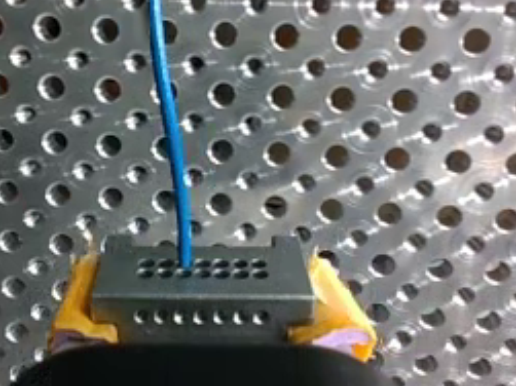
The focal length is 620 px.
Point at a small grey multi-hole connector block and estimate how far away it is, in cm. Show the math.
Pixel: (235, 300)
Edges: (95, 289), (311, 289)
Size in pixels = 311 − 95 = 216 px
Real size ≈ 4.0 cm
Distance from the camera = focal length × real size ÷ size in pixels = 620 × 4.0 ÷ 216 = 11.5 cm
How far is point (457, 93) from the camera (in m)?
0.20
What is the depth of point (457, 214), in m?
0.22
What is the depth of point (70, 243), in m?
0.24
